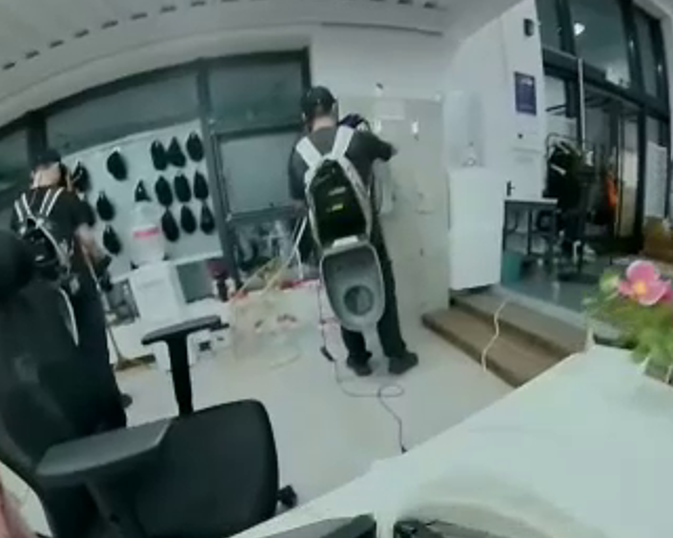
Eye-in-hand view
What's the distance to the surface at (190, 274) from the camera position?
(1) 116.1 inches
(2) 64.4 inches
1
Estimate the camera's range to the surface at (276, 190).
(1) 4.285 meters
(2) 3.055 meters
2
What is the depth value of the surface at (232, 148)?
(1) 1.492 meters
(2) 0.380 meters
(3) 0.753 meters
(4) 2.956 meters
4
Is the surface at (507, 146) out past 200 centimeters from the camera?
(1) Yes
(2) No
1
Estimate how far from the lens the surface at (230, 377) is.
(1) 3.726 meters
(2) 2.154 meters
2
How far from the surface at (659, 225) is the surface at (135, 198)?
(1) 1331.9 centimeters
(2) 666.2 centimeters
2
